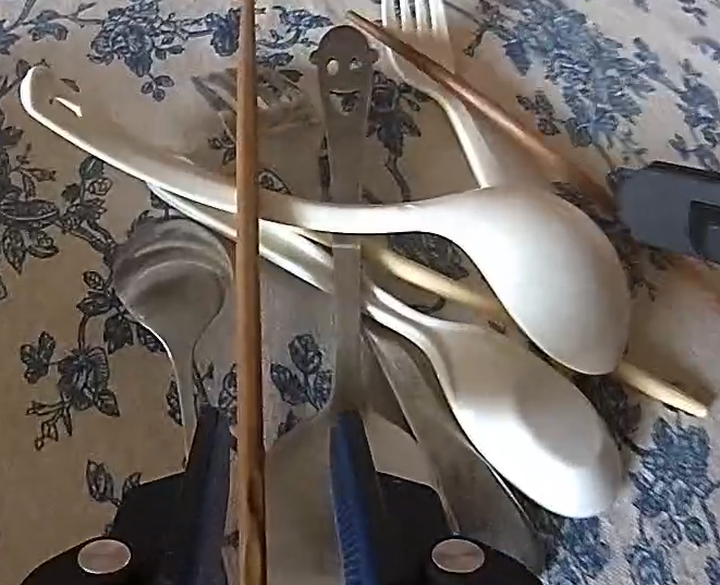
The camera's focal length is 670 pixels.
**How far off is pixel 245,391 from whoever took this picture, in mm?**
It's roughly 144 mm from the lens.

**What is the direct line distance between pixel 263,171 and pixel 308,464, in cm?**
Just about 8.3 cm.

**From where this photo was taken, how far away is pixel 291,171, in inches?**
The camera is 7.4 in from pixel 291,171.

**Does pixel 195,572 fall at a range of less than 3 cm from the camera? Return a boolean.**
False

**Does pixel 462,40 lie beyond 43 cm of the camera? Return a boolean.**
False

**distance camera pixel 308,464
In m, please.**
Estimated at 0.147 m.

